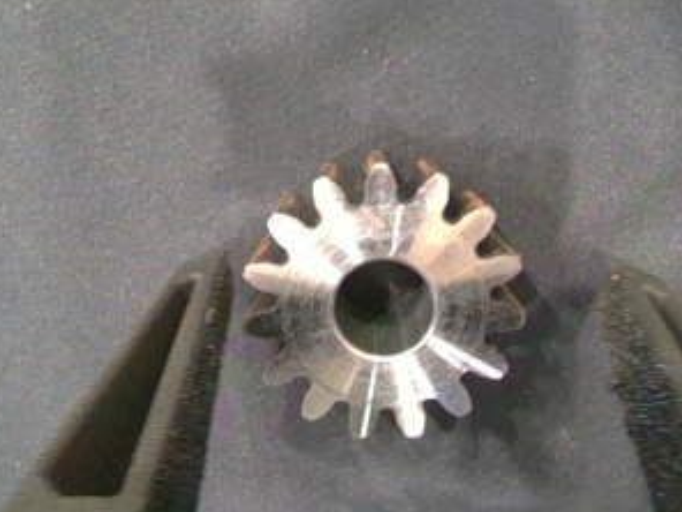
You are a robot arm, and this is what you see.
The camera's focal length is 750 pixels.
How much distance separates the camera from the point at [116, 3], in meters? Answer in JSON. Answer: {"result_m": 0.126}
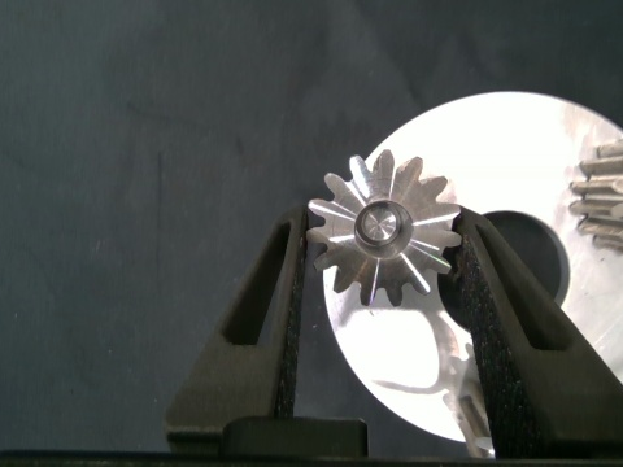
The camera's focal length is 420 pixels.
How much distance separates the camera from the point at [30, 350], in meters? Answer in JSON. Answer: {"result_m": 0.188}
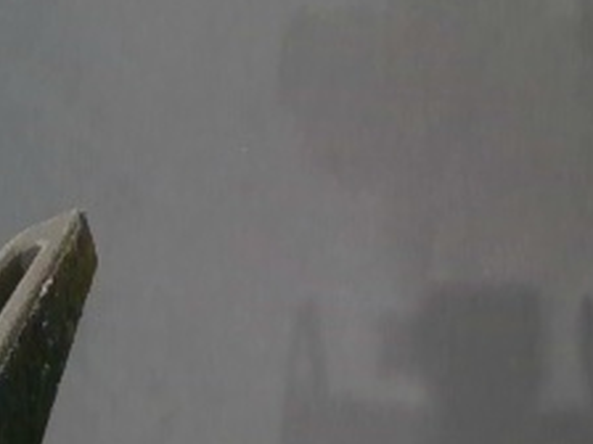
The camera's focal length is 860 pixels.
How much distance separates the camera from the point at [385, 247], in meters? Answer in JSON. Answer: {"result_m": 0.326}
